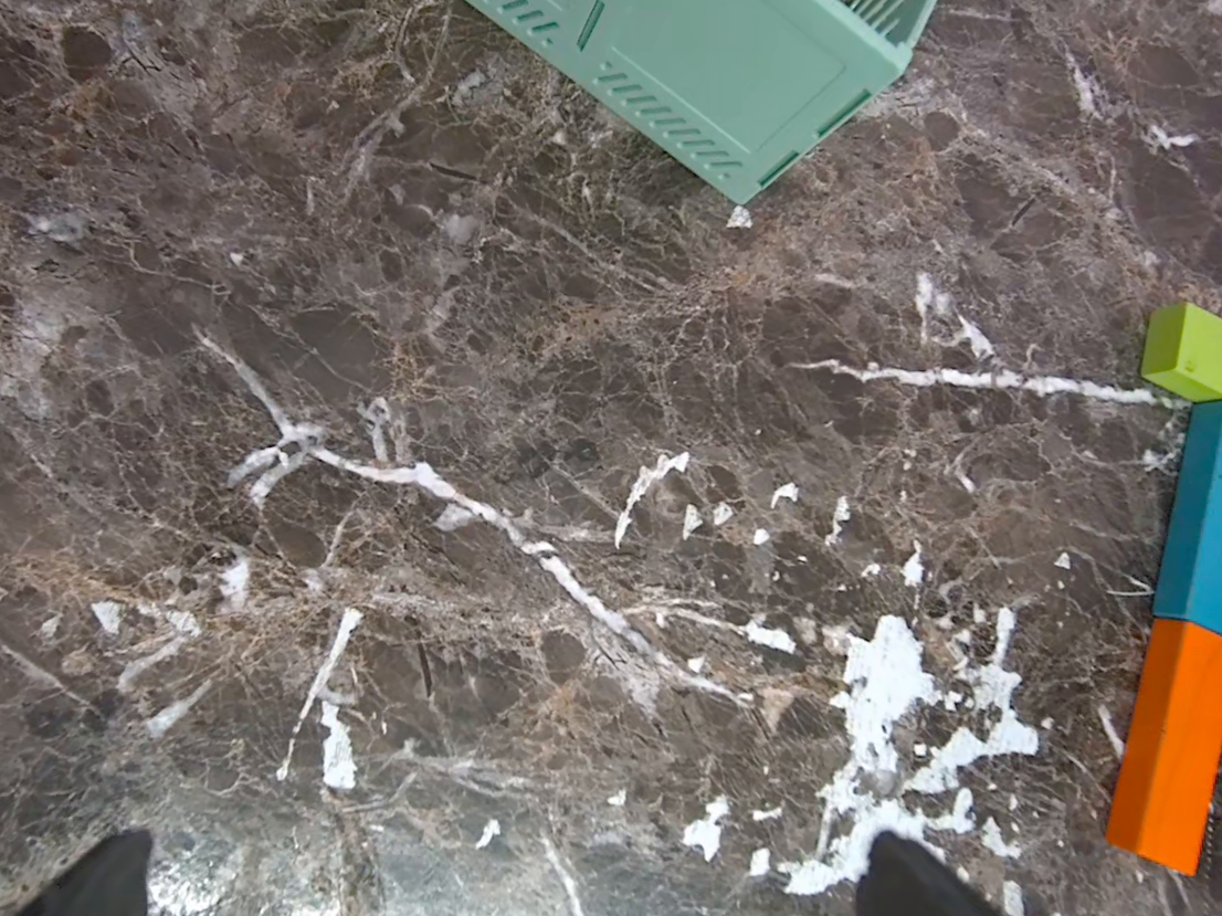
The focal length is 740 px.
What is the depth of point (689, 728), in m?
0.270
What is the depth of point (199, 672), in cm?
24.0
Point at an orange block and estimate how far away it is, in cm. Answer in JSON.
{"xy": [1189, 674], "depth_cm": 29.6}
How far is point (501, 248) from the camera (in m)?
0.271
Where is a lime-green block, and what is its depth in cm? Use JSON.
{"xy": [1204, 357], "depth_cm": 31.0}
